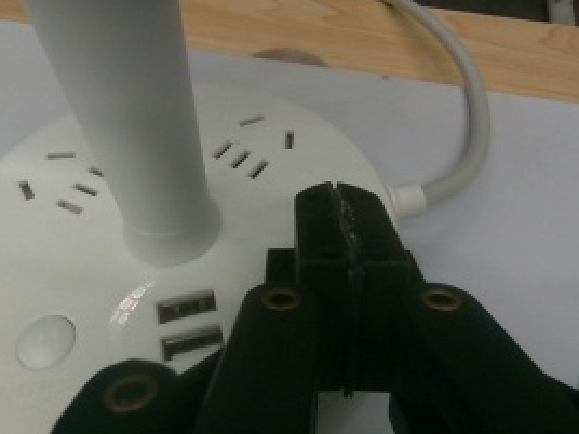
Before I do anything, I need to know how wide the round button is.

12 mm

